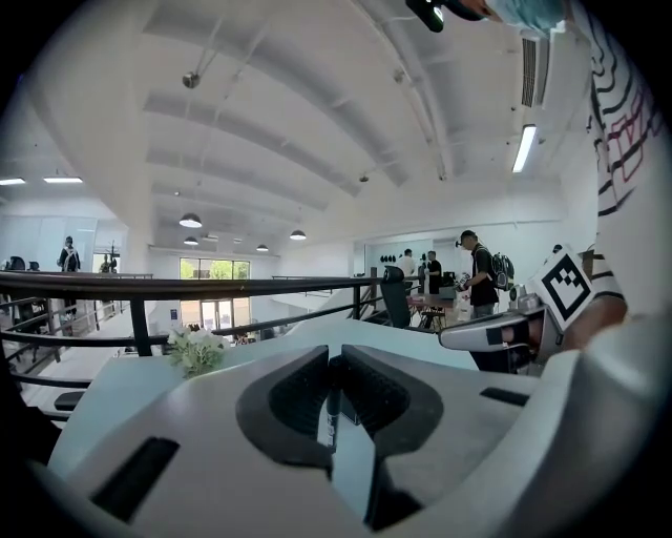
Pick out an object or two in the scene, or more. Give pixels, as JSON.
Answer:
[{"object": "thin dark pen", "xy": [331, 413]}]

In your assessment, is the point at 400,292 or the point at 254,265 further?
the point at 254,265

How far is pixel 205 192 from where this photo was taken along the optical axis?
12.600 feet

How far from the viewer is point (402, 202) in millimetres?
4339

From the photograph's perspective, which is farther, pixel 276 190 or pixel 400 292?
pixel 276 190

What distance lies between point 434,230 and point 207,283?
4720mm

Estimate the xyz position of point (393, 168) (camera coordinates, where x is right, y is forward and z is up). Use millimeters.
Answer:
(1545, 3671, 2682)

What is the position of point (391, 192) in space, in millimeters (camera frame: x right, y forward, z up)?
(1760, 4553, 2408)

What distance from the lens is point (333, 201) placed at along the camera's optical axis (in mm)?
5888

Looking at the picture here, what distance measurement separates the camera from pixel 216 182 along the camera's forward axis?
3.552 metres

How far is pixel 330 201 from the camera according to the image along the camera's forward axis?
19.339 feet

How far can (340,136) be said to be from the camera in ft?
8.947

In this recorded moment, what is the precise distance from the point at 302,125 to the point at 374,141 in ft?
4.948

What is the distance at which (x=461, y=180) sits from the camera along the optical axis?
3211 mm

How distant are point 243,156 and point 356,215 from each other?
385.2 centimetres

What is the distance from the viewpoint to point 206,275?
5.410 metres

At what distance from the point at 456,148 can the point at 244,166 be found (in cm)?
504.2

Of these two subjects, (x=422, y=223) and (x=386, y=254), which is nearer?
(x=422, y=223)
